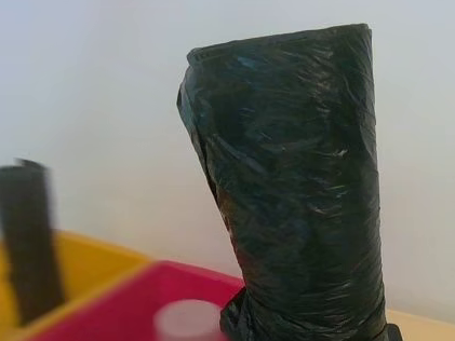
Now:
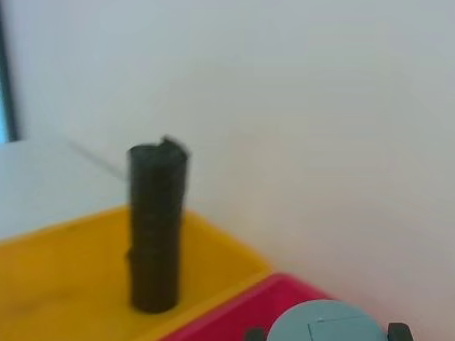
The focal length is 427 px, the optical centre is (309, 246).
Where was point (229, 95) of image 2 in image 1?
[113, 171]
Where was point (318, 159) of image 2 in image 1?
[198, 207]
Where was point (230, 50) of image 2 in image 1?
[108, 134]
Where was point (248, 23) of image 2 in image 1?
[119, 111]
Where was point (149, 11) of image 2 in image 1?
[29, 113]
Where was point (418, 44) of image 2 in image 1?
hidden
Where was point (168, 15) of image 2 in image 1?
[47, 114]
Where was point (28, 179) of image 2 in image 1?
out of view
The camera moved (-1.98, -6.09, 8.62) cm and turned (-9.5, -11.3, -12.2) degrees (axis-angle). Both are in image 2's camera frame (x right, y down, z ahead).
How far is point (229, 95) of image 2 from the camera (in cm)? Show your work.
In image 1: (113, 171)
Lens distortion: small
With the camera's turn undone = (113, 171) rotated by (9.5, 11.3, 12.2) degrees = (227, 72)
Disparity in y = 72 − 95 = -23 px
Pixels from centre = 72 − 246 = -174 px
Depth = (focal length × move down − pixels from centre × move ahead) / disparity = (427 × (-6.09) − (-174) × 8.62) / (-23) = (-2600.43 − (-1499.88)) / (-23) = -1100.55 / (-23) = 47.9 cm
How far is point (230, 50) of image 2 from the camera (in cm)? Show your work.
In image 1: (108, 134)
Lens distortion: small
With the camera's turn undone = (108, 134) rotated by (9.5, 11.3, 12.2) degrees = (228, 33)
Disparity in y = 33 − 50 = -17 px
Pixels from centre = 33 − 246 = -213 px
Depth = (focal length × move down − pixels from centre × move ahead) / disparity = (427 × (-6.09) − (-213) × 8.62) / (-17) = (-2600.43 − (-1836.06)) / (-17) = -764.37 / (-17) = 45.0 cm
